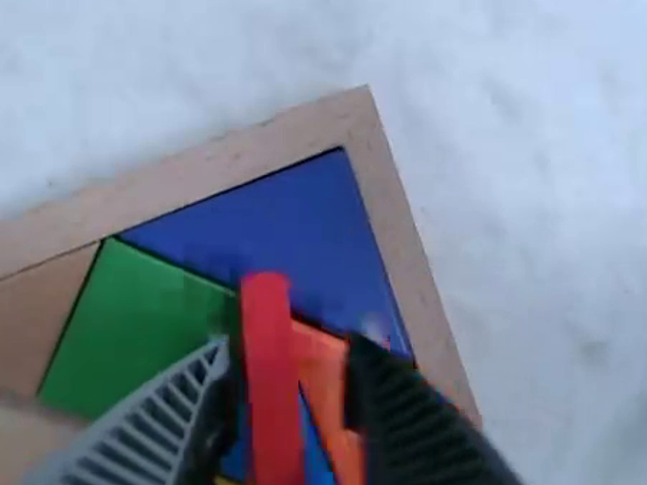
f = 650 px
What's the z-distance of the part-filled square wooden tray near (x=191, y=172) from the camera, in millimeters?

The camera is 123 mm from the part-filled square wooden tray near (x=191, y=172).

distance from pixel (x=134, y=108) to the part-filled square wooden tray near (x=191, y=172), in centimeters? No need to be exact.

It comes to 2 cm.

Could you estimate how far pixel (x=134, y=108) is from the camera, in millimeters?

Close to 128 mm.

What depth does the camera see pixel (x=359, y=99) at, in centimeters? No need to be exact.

Pixel (x=359, y=99) sits about 13 cm away.

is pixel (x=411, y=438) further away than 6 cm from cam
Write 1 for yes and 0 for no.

1

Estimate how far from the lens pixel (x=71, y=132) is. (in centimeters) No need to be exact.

13 cm, roughly.

